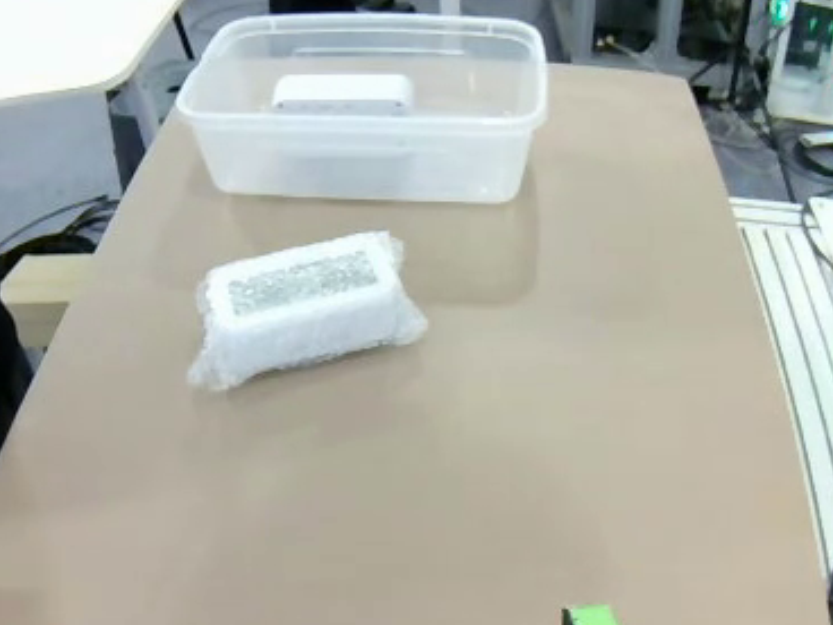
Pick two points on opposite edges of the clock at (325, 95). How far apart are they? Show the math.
True size ≈ 13.1 cm
Endpoints: (275, 95), (413, 95)
Size in the image = 413 - 275 = 138 px
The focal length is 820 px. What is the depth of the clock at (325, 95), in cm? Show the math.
Depth = focal length * true size / size in the image = 820 * 13.1 / 138 = 77.8 cm
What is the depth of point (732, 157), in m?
2.197
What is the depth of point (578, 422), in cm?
57.1
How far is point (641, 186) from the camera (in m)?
0.734
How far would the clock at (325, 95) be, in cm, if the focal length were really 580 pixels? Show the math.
Depth = focal length * true size / size in the image = 580 * 13.1 / 138 = 55.1 cm
